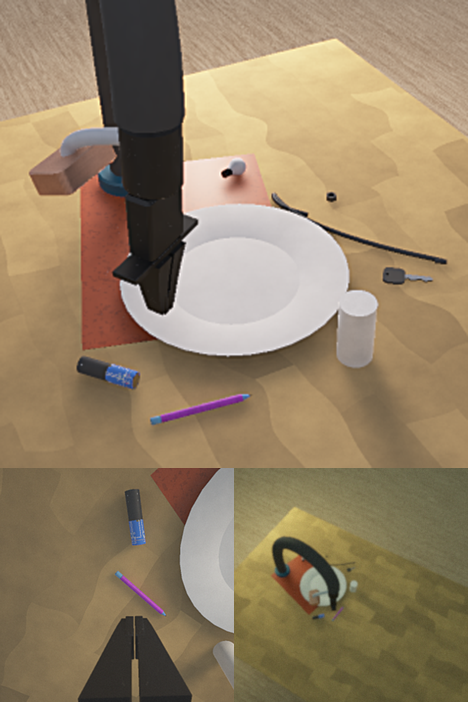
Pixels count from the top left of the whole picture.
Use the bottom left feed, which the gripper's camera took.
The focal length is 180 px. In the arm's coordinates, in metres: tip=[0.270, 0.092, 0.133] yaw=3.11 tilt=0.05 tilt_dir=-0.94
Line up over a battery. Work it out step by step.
Battery: at (135, 516)
Spot straight below the gripper: (136, 576)
Offset right in the image ~ -0.001 m
Offset up in the image ~ 0.082 m
Image right, in the arm's axes = (cos(yaw), sin(yaw)) = (cos(3.11), sin(3.11)) = (-1.000, 0.032)
Image up, in the arm's axes = (-sin(yaw), cos(yaw)) = (-0.032, -1.000)
Move = offset right * image right + offset up * image up = -0.001 * (-1.000, 0.032) + 0.082 * (-0.032, -1.000) = (-0.002, -0.082) m
Target = tip + move = (0.270, 0.092) + (-0.002, -0.082) = (0.268, 0.010) m
Length of the move = sqrt((-0.002)**2 + (-0.082)**2) = 0.082 m
Lined up before the move (within 0.02 m)? 0.082 >= 0.02, so no
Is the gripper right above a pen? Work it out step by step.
Pen: at (139, 593)
Spot straight below the gripper: (136, 576)
Offset right in the image ~ 0.005 m
Offset up in the image ~ -0.023 m
Image right, in the arm's axes = (cos(yaw), sin(yaw)) = (cos(3.11), sin(3.11)) = (-1.000, 0.032)
Image up, in the arm's axes = (-sin(yaw), cos(yaw)) = (-0.032, -1.000)
Move = offset right * image right + offset up * image up = 0.005 * (-1.000, 0.032) + (-0.023) * (-0.032, -1.000) = (-0.004, 0.023) m
Target = tip + move = (0.270, 0.092) + (-0.004, 0.023) = (0.266, 0.115) m
Length of the move = sqrt((-0.004)**2 + 0.023**2) = 0.023 m
Lined up (within 0.02 m)? 0.023 >= 0.02, so no
